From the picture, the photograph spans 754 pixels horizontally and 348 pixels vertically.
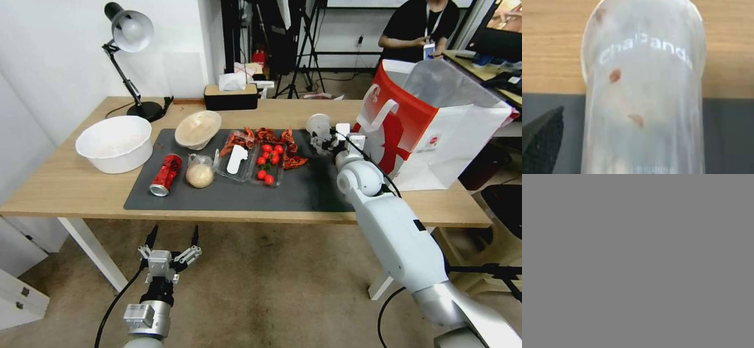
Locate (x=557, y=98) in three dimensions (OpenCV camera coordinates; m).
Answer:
(-0.072, 0.009, 0.255)

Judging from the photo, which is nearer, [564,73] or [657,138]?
[657,138]

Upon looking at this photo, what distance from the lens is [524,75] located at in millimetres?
284

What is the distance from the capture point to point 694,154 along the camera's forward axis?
13.8 cm

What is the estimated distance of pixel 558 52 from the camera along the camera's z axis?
310 millimetres

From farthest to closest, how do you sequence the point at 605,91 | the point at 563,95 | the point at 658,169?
the point at 563,95
the point at 605,91
the point at 658,169

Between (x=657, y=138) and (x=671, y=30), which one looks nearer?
(x=657, y=138)

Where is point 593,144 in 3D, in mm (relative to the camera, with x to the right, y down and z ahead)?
(-22, 22, 141)

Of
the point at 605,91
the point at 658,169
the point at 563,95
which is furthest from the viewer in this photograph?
the point at 563,95

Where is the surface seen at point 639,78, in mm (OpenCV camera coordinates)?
(1, -3, 147)

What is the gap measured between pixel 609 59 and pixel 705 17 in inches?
9.17

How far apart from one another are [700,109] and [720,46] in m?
0.16

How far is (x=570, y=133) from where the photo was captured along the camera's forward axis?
22.7 centimetres

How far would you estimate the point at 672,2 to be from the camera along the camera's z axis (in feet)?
0.59

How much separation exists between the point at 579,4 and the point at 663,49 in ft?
0.86

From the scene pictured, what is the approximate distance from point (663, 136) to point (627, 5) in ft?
0.24

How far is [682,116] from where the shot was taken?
0.14 metres

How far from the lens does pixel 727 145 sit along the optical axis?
21.2 cm

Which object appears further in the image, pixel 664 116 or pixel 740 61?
pixel 740 61

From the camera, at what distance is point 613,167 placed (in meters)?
0.13

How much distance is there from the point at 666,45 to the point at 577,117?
109 millimetres

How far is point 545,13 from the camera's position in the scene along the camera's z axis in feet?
1.24

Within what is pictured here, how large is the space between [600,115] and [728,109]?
136 millimetres
